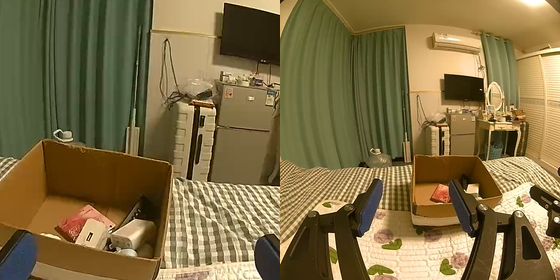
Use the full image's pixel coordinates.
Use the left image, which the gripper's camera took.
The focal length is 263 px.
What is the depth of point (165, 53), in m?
1.970
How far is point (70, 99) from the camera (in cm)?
218.4
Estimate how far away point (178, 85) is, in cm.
204.2
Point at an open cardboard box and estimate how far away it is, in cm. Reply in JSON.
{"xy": [79, 261], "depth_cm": 25.4}
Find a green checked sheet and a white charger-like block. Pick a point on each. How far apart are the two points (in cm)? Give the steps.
Green checked sheet: pixel (254, 212), depth ~ 46.3 cm
White charger-like block: pixel (91, 233), depth ~ 32.1 cm
Offset in the image plane ~ 27.5 cm
Depth offset = 46.3 - 32.1 = 14.2 cm
Straight-line distance = sqrt(offset in the image plane**2 + depth offset**2) = sqrt(27.5**2 + 14.2**2) = 30.9 cm
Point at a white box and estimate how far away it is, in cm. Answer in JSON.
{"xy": [133, 232], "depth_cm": 33.4}
